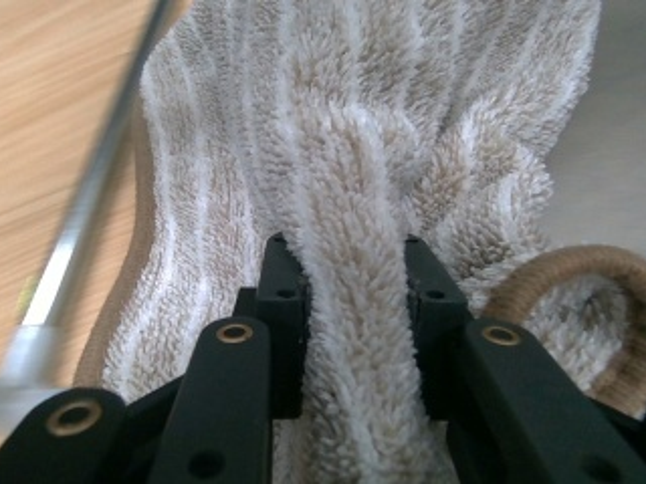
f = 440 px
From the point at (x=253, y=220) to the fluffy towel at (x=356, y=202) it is 33 millimeters.
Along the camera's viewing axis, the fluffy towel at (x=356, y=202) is 89 millimeters out.
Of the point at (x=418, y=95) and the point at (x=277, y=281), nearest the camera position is the point at (x=277, y=281).
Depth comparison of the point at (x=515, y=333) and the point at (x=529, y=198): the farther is the point at (x=529, y=198).
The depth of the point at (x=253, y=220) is 111 millimeters.
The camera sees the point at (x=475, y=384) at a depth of 65 millimeters.
